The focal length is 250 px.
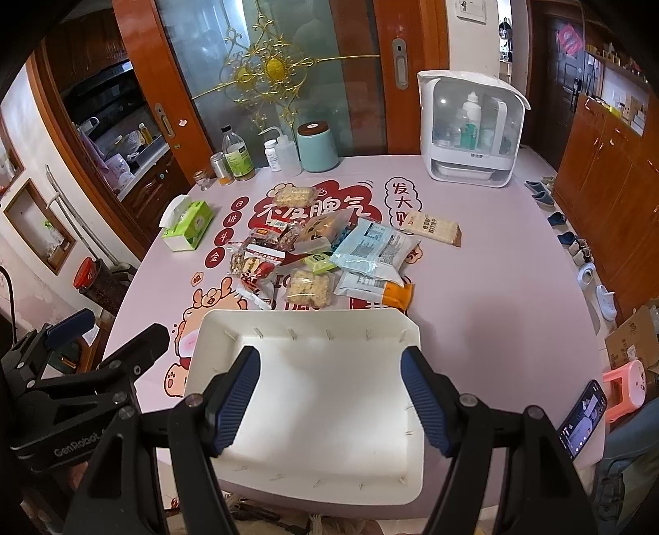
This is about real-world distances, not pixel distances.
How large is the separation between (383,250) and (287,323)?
203 mm

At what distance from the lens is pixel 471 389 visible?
1.022ft

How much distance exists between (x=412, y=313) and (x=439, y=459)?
0.24 metres

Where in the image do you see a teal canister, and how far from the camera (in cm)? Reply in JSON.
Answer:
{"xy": [317, 147], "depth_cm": 62.3}

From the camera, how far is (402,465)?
0.882 ft

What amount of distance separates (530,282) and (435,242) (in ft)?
0.73

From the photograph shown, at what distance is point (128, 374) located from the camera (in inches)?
3.34

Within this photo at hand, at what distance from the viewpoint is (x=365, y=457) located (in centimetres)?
28.5

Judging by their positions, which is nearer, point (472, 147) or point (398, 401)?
point (398, 401)

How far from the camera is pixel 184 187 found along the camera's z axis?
1621 millimetres

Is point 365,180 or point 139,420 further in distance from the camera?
point 365,180

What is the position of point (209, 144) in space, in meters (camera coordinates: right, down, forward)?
(-0.425, -0.489, 0.716)

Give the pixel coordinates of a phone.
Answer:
[583, 418]

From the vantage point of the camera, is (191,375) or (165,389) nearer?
(191,375)

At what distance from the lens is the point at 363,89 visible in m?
0.57

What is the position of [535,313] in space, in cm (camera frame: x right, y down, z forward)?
(38.0, 5.7, 34.8)

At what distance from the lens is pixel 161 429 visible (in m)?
0.07

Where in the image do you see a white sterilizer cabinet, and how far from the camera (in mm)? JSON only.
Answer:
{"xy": [469, 131], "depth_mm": 463}

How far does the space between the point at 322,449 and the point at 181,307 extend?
1.346 ft

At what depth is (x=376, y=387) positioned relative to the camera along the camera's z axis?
1.120ft
